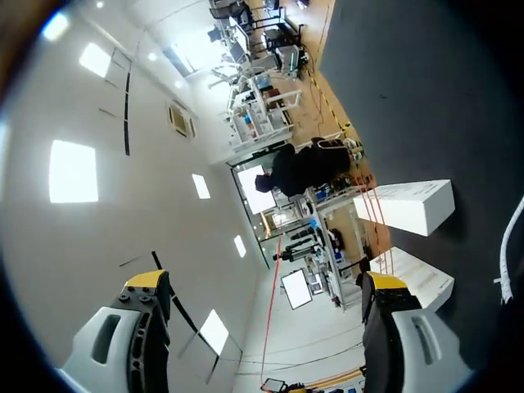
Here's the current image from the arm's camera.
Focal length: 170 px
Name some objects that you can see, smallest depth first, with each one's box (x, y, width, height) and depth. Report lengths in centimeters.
- white workbench: [306, 187, 59, 124]; 198.8 cm
- computer monitor: [237, 165, 39, 50]; 233.6 cm
- computer monitor: [282, 269, 30, 40]; 235.6 cm
- white workbench: [225, 78, 77, 82]; 430.9 cm

